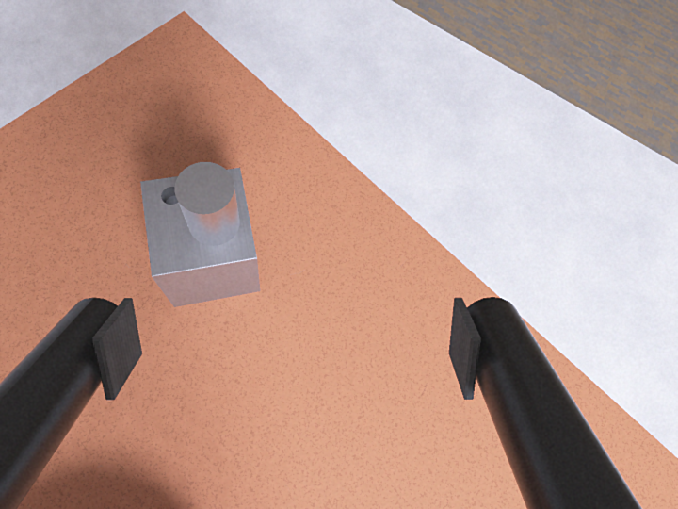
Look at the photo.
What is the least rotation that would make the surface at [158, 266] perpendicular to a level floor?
about 90 deg

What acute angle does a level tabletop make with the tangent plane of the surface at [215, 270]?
about 89 deg

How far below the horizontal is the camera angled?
about 69 deg

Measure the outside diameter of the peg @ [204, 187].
about 1.2 inches

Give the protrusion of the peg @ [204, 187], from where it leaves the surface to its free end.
about 1.9 inches

